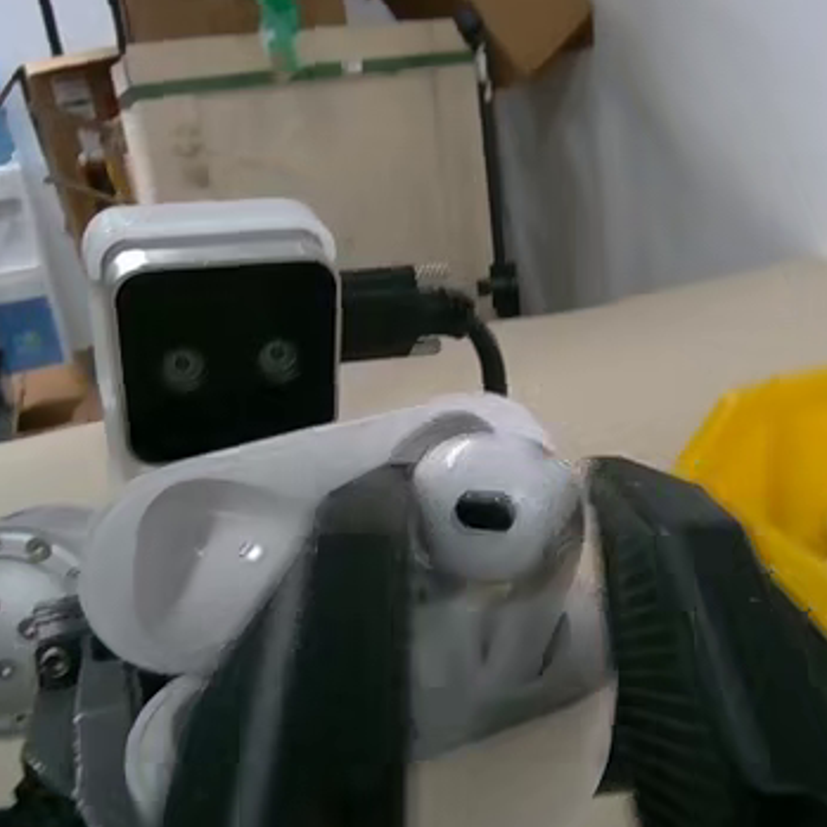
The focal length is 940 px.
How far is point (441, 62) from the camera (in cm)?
104.4
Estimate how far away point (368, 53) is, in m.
1.00
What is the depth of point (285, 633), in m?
0.07
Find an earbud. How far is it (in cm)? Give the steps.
Pixel: (496, 494)
Edges: (496, 434), (496, 581)
Apparent size = 581 - 434 = 147 px
True size ~ 1.5 cm
Distance = focal length * true size / apparent size = 940 * 1.5 / 147 = 9.6 cm
